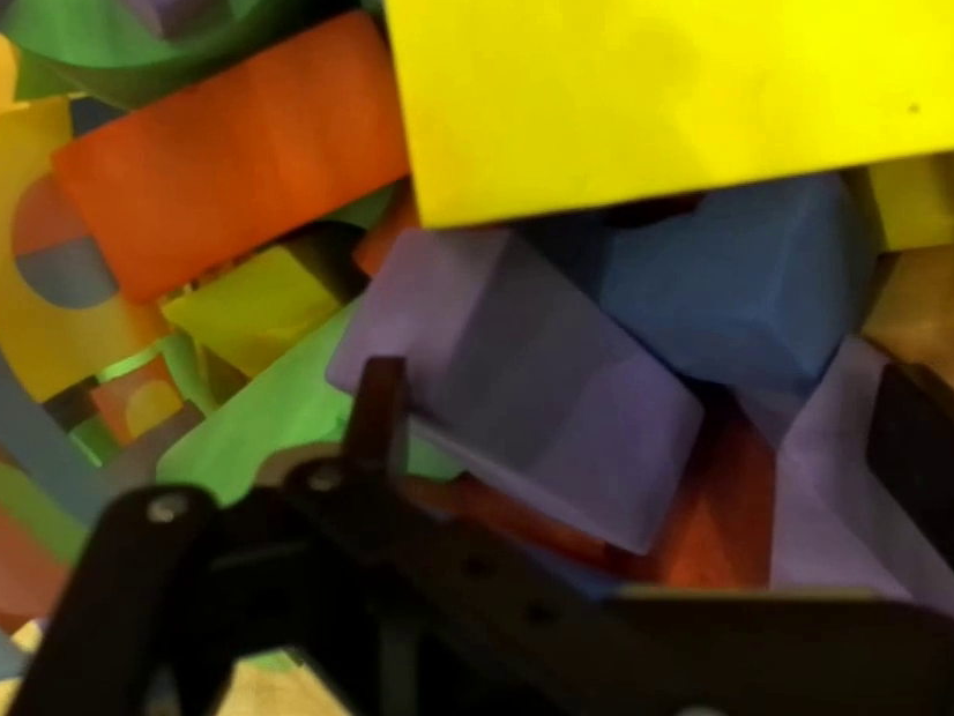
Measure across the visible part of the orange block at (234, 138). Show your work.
Real size ≈ 3.5 cm
Edges: (206, 81), (281, 233)
Size in pixels = √((281 − 206)² + (233 − 81)²) = 169 px
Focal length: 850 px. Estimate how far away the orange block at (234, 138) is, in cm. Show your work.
Distance = focal length × real size / size in pixels = 850 × 3.5 / 169 = 17.6 cm
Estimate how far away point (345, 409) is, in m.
0.192
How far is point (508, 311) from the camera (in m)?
0.160
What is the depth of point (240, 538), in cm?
10.8
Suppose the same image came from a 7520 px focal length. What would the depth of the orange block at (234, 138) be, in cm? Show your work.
Distance = focal length × real size / size in pixels = 7520 × 3.5 / 169 = 155.7 cm
